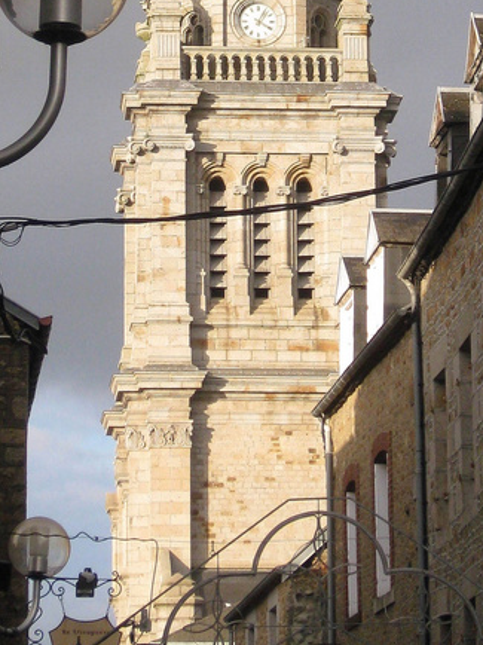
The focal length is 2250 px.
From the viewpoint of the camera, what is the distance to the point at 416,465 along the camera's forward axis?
24534 mm

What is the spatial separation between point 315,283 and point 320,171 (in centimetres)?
350

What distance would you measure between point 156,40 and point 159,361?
34.0 ft

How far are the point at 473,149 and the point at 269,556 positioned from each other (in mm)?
47413

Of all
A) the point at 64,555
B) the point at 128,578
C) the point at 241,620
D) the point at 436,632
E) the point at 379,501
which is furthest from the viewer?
the point at 128,578

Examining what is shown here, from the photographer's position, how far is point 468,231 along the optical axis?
2179 centimetres

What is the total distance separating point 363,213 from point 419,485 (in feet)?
152

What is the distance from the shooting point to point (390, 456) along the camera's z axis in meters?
26.6

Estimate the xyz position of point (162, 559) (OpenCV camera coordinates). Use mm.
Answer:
(-2264, 6796, 65532)

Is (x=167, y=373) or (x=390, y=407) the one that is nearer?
(x=390, y=407)

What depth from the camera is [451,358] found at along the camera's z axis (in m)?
22.7

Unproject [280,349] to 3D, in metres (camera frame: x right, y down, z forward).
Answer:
(1.17, 0.83, 68.38)

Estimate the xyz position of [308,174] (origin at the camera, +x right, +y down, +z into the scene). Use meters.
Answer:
(2.08, -4.60, 70.09)

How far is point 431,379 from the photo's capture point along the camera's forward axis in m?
24.1

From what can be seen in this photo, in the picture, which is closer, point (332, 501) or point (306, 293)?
point (332, 501)

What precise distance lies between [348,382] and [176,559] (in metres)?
36.3

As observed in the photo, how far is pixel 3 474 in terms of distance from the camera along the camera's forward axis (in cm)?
2607

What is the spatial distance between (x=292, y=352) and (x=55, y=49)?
201 feet

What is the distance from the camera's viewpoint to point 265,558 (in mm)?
68036

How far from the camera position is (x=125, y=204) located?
70.3m

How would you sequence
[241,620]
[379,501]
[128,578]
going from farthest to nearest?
1. [128,578]
2. [241,620]
3. [379,501]

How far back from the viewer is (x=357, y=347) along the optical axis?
31104 mm

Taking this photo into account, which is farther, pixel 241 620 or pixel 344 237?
pixel 344 237
